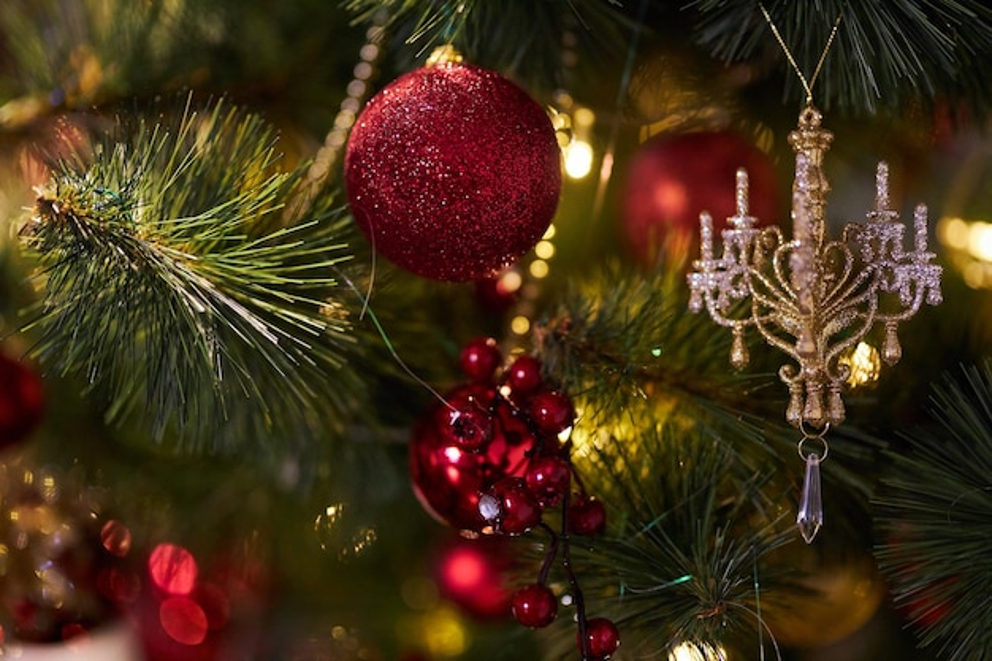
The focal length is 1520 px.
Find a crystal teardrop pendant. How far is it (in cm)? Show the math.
Location: (810, 501)
Edge pixels: (807, 542), (813, 452)
Span in pixels = sqrt((813 - 807)**2 + (542 - 452)**2) = 90 px
Physical span ~ 3.2 cm
Depth = focal length * physical span / span in pixels = 1520 * 3.2 / 90 = 54.0 cm
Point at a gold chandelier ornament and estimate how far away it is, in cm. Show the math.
Location: (816, 287)
Edge pixels: (807, 539), (835, 26)
Span in pixels = sqrt((835 - 807)**2 + (539 - 26)**2) = 514 px
Physical span ~ 18.1 cm
Depth = focal length * physical span / span in pixels = 1520 * 18.1 / 514 = 53.5 cm
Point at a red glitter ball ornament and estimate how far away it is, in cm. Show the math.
Location: (452, 171)
Edge pixels: (373, 97), (533, 246)
Span in pixels = sqrt((533 - 373)**2 + (246 - 97)**2) = 219 px
Physical span ~ 8.0 cm
Depth = focal length * physical span / span in pixels = 1520 * 8.0 / 219 = 55.5 cm
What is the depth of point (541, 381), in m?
0.60
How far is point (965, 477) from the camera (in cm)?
55.6
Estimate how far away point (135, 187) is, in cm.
54.3
